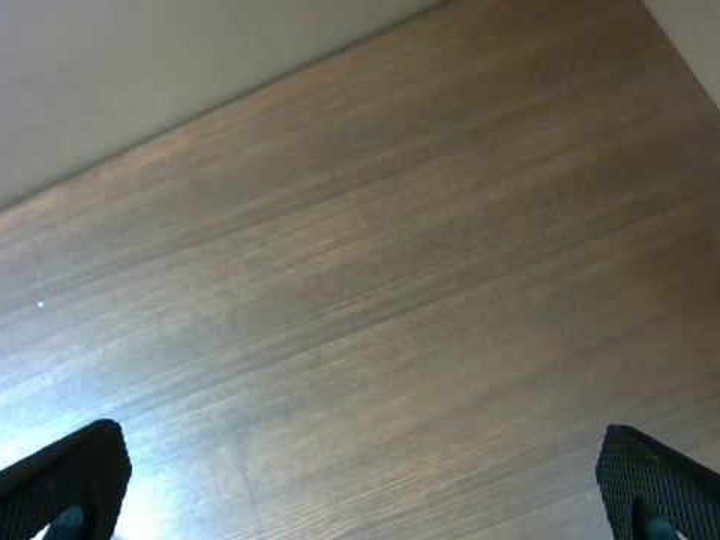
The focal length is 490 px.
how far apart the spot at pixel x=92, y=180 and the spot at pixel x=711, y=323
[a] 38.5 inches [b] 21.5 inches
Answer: b
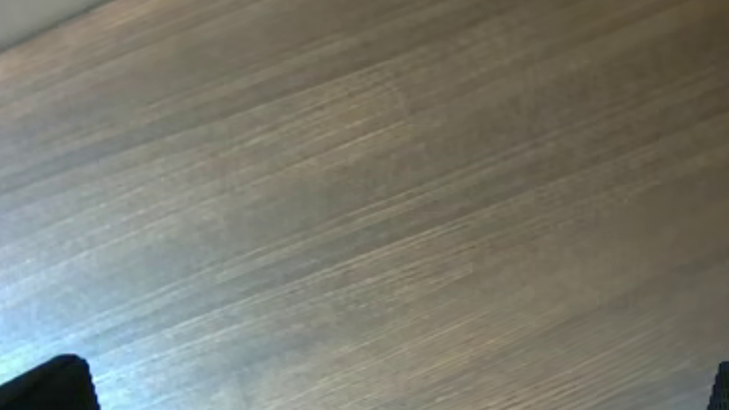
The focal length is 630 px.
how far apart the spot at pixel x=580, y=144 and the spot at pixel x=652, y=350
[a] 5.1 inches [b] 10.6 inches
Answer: a
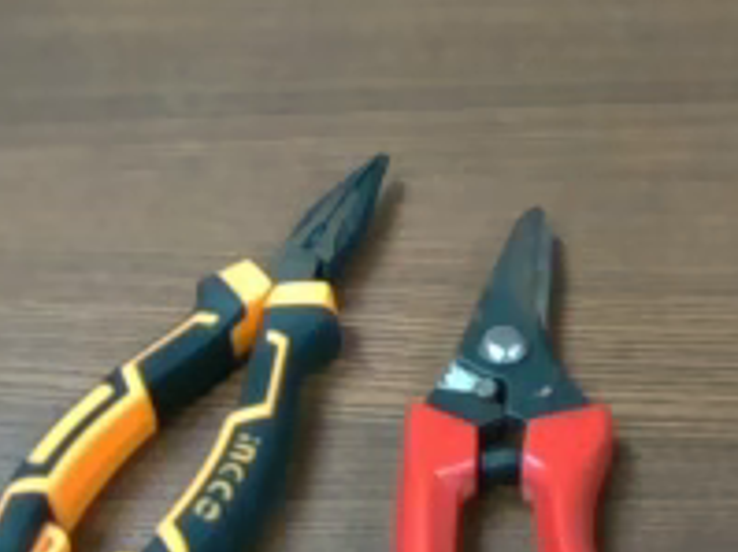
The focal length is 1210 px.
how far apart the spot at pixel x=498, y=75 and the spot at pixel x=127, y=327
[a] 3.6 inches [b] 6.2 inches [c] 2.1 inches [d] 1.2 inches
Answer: b
